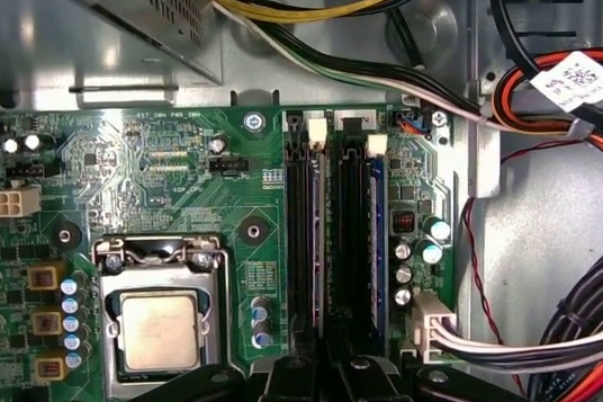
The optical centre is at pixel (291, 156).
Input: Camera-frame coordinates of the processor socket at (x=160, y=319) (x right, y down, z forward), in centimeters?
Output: (-5.2, 6.4, 17.5)
